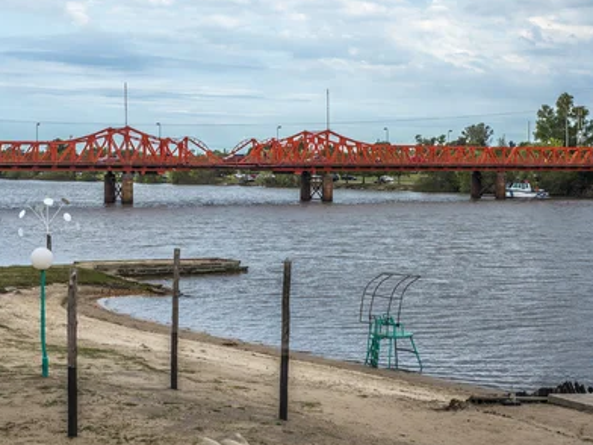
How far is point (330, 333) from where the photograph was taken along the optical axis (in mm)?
33342

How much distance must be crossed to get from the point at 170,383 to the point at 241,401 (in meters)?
1.57

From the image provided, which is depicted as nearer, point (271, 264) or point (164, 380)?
point (164, 380)

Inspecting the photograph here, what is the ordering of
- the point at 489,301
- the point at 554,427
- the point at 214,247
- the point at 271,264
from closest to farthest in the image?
the point at 554,427 < the point at 489,301 < the point at 271,264 < the point at 214,247

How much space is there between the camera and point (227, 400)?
17.3m

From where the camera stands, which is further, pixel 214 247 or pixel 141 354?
pixel 214 247

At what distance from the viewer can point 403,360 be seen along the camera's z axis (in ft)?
94.4

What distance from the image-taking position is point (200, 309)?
38.0m

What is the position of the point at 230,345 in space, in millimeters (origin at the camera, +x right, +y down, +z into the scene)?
(-1733, 3243, 28275)

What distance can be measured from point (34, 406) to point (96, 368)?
142 inches

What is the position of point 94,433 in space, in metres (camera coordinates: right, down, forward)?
(-2.67, 2.79, 14.14)

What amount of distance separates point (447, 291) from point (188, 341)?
20830mm

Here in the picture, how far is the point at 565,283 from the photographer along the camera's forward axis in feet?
165

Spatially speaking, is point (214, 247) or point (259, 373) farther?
point (214, 247)

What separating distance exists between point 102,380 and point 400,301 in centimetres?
2169

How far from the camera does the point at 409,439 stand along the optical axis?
15.9 metres

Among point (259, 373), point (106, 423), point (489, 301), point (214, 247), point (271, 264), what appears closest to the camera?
point (106, 423)

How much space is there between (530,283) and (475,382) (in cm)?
2573

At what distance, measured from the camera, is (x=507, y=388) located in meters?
25.2

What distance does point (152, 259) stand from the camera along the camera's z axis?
54183 mm

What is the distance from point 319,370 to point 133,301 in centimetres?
1566

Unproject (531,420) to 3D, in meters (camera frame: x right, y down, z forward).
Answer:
(3.98, 3.34, 18.51)

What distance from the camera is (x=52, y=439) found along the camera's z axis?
13.8 m
